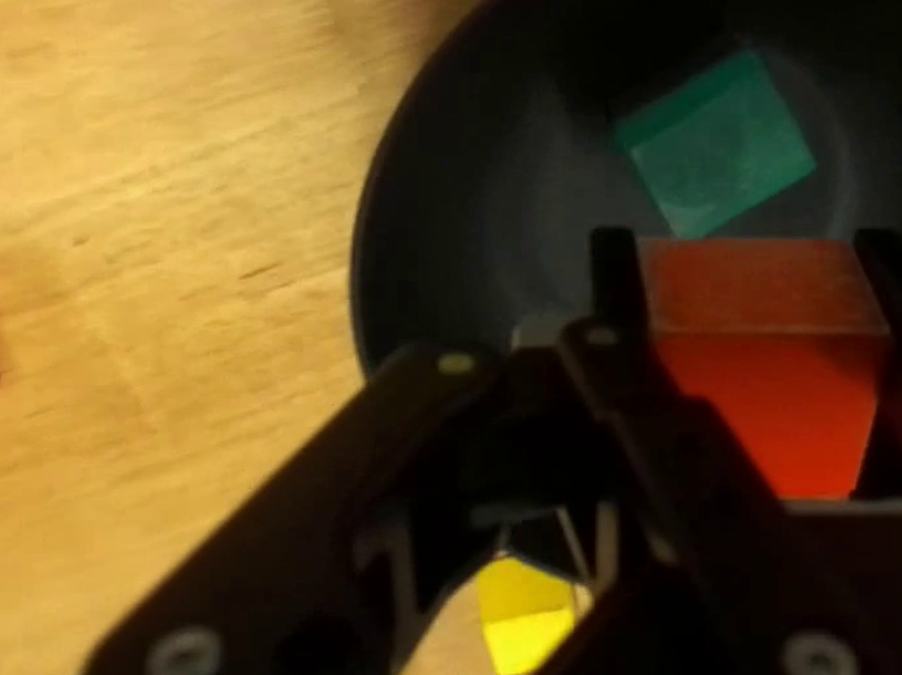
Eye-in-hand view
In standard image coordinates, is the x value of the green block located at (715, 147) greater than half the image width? yes
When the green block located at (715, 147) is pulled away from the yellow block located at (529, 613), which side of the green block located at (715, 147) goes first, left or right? right
